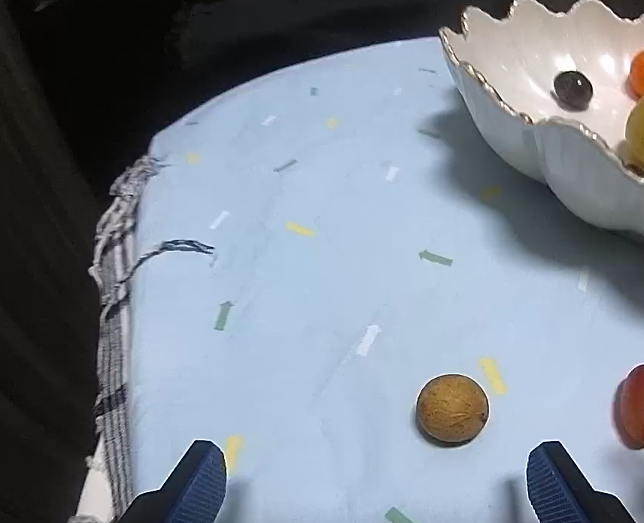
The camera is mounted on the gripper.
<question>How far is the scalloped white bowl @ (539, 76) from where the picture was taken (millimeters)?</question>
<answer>Around 281mm.</answer>
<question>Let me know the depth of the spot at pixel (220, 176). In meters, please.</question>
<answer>That's 0.274m.</answer>
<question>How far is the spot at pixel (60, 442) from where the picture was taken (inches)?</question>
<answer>Approximately 14.4in.</answer>
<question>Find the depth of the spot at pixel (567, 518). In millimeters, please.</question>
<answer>The camera is 75mm from the spot at pixel (567, 518).</answer>
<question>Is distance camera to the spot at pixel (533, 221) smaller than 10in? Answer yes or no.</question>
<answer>yes</answer>
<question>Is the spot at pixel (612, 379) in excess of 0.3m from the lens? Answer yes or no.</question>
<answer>no</answer>
